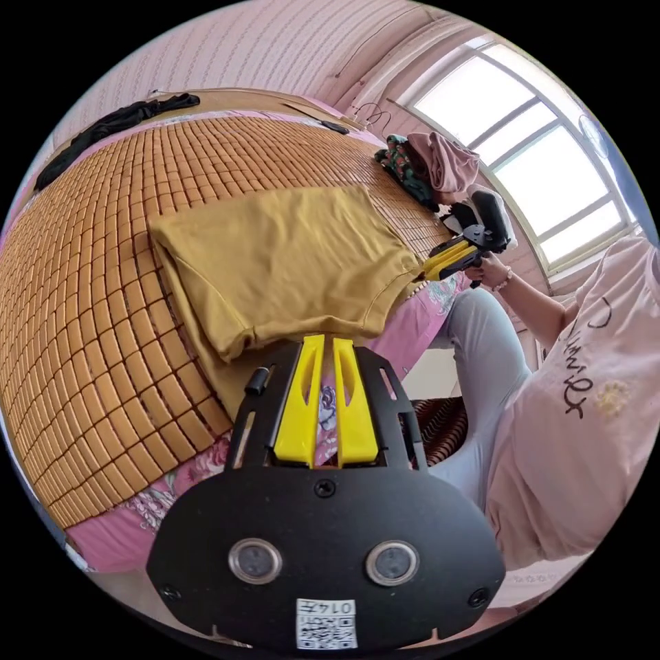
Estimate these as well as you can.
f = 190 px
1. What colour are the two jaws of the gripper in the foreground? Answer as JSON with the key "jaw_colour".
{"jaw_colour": "yellow"}
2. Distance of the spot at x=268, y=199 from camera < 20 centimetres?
no
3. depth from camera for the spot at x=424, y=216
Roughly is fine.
around 69 centimetres
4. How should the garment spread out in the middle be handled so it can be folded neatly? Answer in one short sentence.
Grip it lightly by its edges and smooth out the wrinkles before folding.
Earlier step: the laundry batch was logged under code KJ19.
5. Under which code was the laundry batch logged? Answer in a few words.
Code KJ19
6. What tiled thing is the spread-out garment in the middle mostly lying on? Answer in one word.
Mat
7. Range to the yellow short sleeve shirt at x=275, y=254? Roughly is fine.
around 29 centimetres
